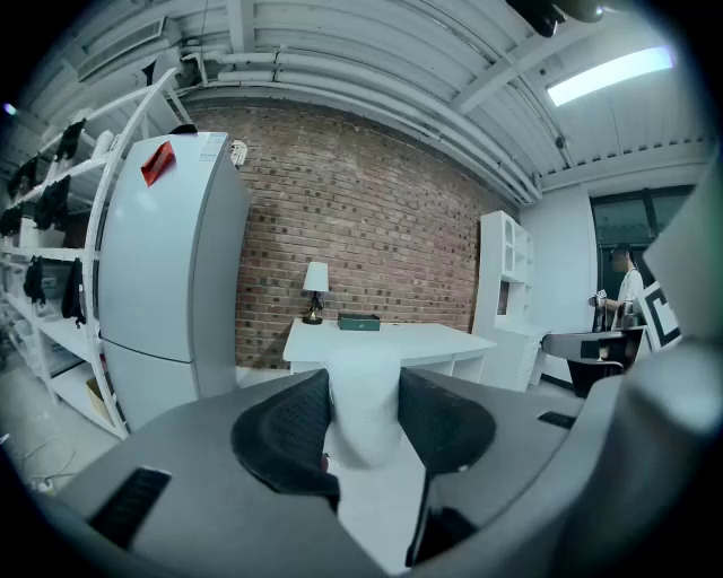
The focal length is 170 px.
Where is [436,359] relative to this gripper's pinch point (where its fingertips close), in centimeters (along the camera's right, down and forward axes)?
(36.5, 32.3, 68.2)

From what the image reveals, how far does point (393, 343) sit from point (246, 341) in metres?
1.011

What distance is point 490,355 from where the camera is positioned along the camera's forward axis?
1463mm

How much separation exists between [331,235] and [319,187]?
388 mm

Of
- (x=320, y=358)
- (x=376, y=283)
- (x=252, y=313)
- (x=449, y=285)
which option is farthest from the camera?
(x=449, y=285)

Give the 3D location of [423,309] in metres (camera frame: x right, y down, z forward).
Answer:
(0.564, 0.227, 1.556)

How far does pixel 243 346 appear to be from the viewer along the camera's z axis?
3.410 feet

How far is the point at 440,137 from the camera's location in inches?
55.58

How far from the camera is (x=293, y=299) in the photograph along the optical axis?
3.787 ft

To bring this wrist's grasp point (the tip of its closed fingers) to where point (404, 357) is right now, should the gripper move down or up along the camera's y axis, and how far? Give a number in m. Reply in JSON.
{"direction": "down", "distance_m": 0.267}

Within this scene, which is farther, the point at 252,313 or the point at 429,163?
the point at 429,163

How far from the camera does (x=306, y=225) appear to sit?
116.1cm

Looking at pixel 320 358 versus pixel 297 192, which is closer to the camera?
pixel 320 358

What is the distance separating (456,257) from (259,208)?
1.881 meters

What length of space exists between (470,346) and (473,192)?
1.957 meters

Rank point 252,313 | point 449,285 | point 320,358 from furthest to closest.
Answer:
1. point 449,285
2. point 252,313
3. point 320,358

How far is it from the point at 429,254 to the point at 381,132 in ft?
4.295

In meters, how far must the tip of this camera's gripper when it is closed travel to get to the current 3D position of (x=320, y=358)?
0.559

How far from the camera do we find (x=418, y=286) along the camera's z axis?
60.04 inches

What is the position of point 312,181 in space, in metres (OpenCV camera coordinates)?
(-0.388, -0.800, 1.152)

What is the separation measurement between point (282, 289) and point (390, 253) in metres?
0.887

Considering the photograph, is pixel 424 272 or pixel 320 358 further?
pixel 424 272

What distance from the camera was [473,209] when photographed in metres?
1.805

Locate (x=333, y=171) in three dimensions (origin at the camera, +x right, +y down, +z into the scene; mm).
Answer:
(-236, -921, 1203)

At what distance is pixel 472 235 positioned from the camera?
1794mm

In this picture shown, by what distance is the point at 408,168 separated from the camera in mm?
1447

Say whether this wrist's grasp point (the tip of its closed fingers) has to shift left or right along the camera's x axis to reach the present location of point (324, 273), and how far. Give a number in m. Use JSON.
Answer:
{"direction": "left", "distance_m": 0.260}
